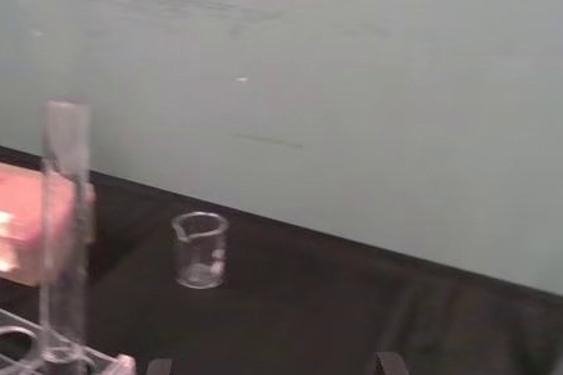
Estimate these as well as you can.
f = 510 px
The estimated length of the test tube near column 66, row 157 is 111 millimeters.
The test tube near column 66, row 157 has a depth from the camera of 200 millimeters.
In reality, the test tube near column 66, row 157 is 17 millimeters wide.
